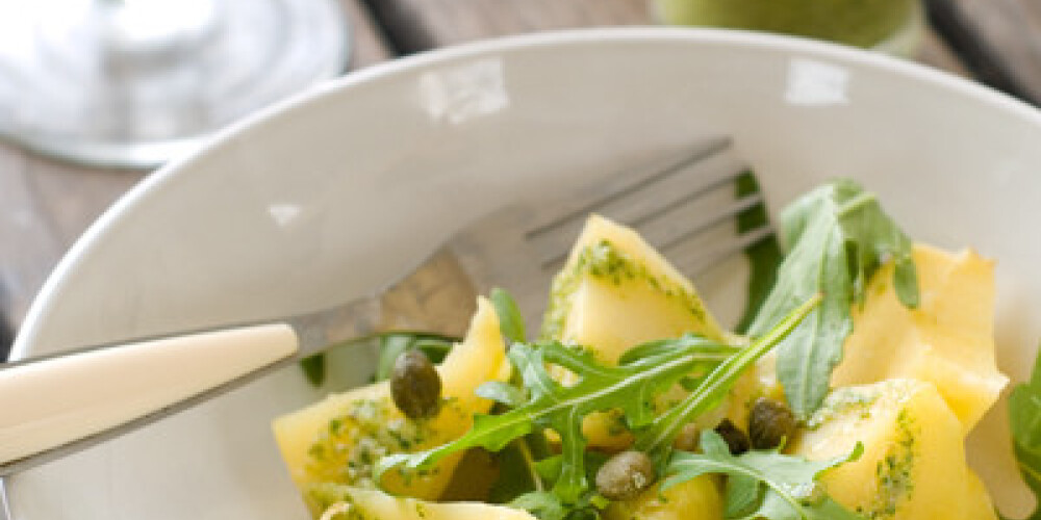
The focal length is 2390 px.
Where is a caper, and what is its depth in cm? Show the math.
Location: (415, 385)
Opposite edges: (408, 351), (423, 417)
Span in the image = sqrt((423 - 408)^2 + (417 - 351)^2) = 68 px
Physical span ≈ 1.1 cm
Depth = focal length * physical span / span in the image = 2390 * 1.1 / 68 = 38.7 cm
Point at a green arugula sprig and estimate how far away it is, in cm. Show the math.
Location: (603, 395)
Opposite edges: (378, 464), (818, 302)
Span in the image = sqrt((818 - 378)^2 + (464 - 302)^2) = 469 px
Physical span ≈ 7.5 cm
Depth = focal length * physical span / span in the image = 2390 * 7.5 / 469 = 38.2 cm
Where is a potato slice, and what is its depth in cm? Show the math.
Location: (385, 427)
Opposite edges: (289, 473), (506, 363)
Span in the image = sqrt((506 - 289)^2 + (473 - 363)^2) = 243 px
Physical span ≈ 4.0 cm
Depth = focal length * physical span / span in the image = 2390 * 4.0 / 243 = 39.3 cm
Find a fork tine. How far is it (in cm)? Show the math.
Location: (618, 189)
Opposite edges: (525, 233), (729, 137)
Span in the image = sqrt((729 - 525)^2 + (233 - 137)^2) = 225 px
Physical span ≈ 4.3 cm
Depth = focal length * physical span / span in the image = 2390 * 4.3 / 225 = 45.7 cm
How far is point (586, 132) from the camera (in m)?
0.458
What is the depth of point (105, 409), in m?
0.373
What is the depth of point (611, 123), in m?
0.458
